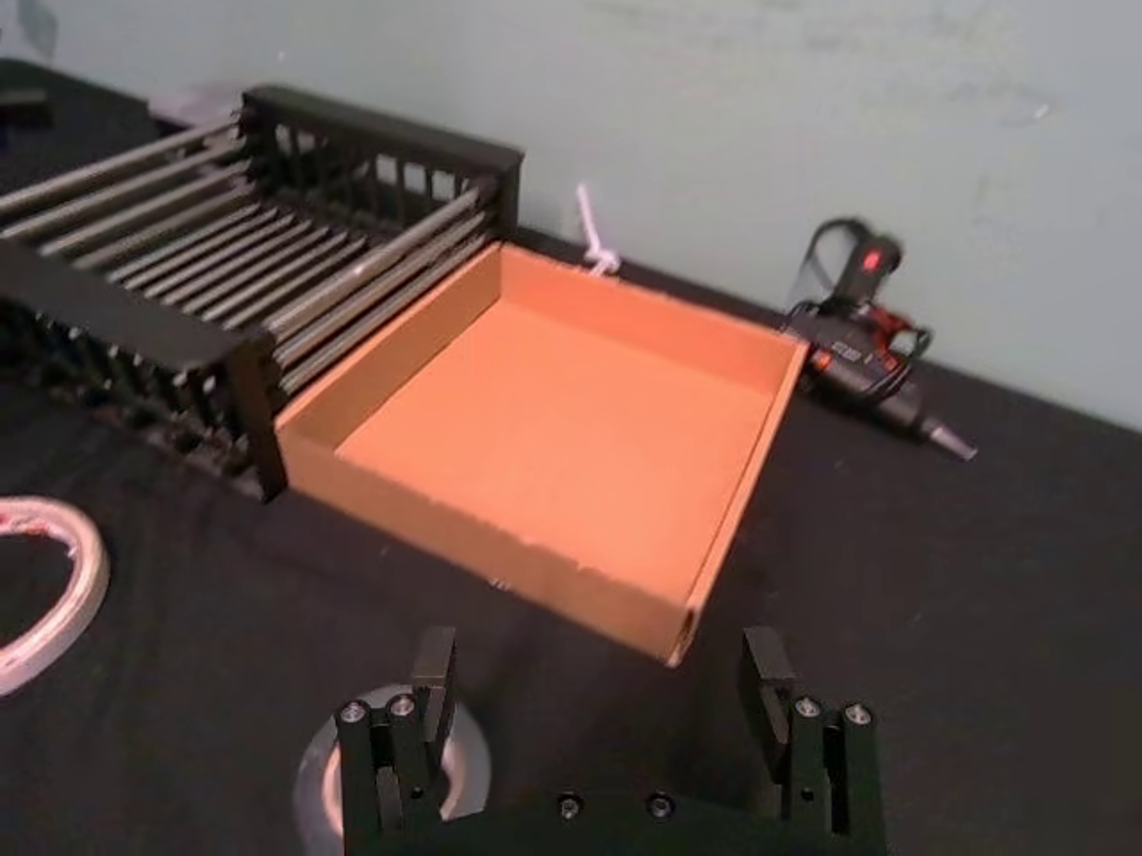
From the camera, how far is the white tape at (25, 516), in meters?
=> 0.301
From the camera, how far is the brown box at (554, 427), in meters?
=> 0.379
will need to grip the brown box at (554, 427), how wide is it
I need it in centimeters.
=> 20.2
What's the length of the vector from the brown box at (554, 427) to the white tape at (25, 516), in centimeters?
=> 24.3
